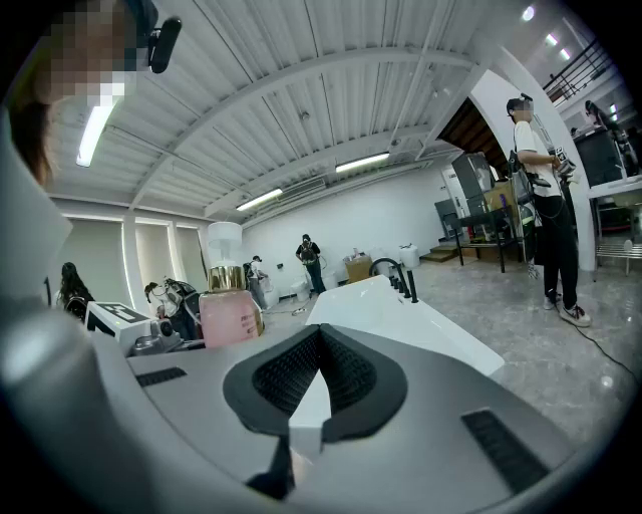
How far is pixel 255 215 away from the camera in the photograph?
4149 mm

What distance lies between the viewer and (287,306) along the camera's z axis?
11.187 feet

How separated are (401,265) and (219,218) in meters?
4.866

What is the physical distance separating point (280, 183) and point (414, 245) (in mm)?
3688

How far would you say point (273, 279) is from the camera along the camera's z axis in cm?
420.2

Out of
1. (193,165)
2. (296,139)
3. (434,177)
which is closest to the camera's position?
(193,165)

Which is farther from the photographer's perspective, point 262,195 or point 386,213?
point 386,213

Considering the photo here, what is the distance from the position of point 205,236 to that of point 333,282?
130.67 inches

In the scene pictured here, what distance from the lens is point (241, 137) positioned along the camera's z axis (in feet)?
5.341

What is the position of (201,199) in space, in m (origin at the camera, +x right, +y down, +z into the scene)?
(-2.532, -1.088, 2.574)

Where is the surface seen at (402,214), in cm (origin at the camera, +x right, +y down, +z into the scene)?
(212.3, -98.1, 368.0)

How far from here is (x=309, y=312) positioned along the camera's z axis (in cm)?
270.8

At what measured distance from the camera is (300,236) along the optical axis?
4076 mm

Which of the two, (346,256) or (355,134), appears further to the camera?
(346,256)

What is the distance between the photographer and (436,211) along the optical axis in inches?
138.40

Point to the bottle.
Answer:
(229, 316)

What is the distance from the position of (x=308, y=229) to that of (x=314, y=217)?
0.364 meters

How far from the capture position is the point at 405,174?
3648 millimetres

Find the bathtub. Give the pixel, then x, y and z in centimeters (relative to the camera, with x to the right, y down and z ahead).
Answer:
[401, 320], at (52.2, 45.7, 88.1)
